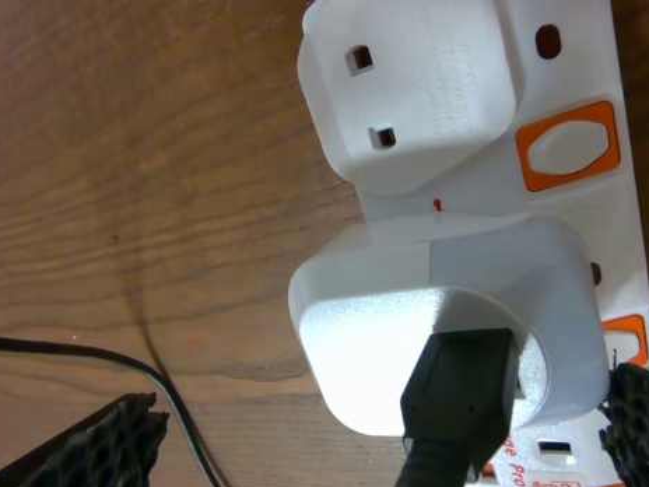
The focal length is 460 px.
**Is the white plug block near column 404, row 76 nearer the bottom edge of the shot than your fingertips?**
no

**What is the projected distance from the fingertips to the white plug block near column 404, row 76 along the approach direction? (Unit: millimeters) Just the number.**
38

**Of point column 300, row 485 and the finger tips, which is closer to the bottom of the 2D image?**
point column 300, row 485

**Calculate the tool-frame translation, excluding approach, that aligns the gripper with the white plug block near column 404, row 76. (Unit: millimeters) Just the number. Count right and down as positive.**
[10, -64]

